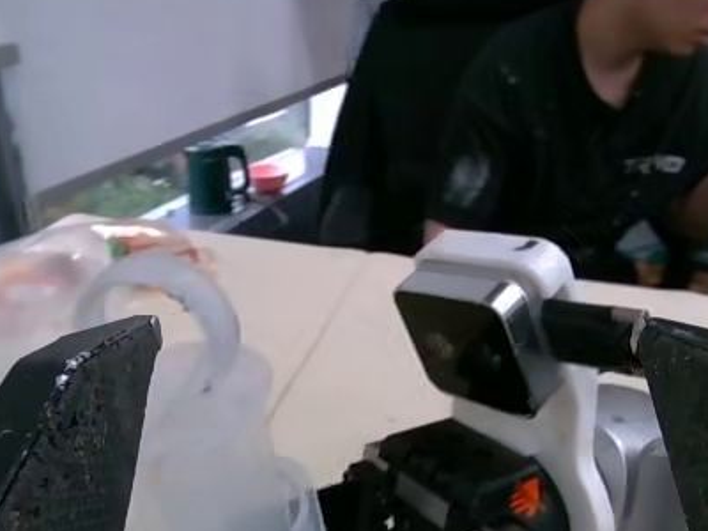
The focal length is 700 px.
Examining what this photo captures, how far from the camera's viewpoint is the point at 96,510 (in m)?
0.076

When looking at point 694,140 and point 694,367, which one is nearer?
point 694,367

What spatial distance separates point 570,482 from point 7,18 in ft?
3.217

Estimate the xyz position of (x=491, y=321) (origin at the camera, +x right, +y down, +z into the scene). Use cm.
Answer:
(3.5, 1.4, 18.1)

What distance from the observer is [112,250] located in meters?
0.661

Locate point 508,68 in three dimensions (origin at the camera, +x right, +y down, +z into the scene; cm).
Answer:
(20.4, -26.2, 95.3)

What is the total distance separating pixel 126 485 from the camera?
0.282 feet

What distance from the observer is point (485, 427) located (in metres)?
0.215

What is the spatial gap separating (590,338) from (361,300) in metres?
0.497

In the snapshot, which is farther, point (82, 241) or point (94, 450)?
point (82, 241)

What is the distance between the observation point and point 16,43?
0.950 m

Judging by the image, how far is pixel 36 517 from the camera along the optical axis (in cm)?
6.4

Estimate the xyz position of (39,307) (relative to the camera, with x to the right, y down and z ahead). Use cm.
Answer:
(-21.8, 2.9, 47.7)

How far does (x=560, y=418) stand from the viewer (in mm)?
199

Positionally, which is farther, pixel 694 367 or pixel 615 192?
pixel 615 192

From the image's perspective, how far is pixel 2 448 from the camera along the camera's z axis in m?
0.063

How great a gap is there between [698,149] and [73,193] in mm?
921

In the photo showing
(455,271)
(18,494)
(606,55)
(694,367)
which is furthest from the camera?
(606,55)

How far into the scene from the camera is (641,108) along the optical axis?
948 mm

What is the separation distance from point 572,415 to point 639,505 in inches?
2.35

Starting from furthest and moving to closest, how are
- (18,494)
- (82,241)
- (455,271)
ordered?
(82,241) > (455,271) > (18,494)

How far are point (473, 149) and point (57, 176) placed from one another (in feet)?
2.042

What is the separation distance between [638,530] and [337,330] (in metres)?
0.395
